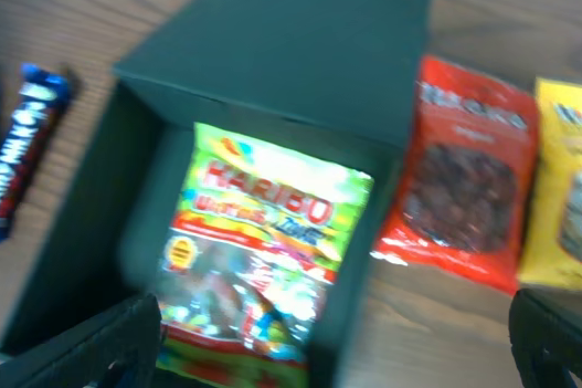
Which direction along each gripper axis, and how far, to get the fingertips on the dark blue packet at (46, 90)?
Answer:
Left 236 millimeters, then up 22 millimeters, then forward 228 millimeters
Which direction along each gripper axis, and how far, to get the fingertips on the box at (282, 65)?
Answer:
Left 35 millimeters, then up 44 millimeters, then forward 198 millimeters
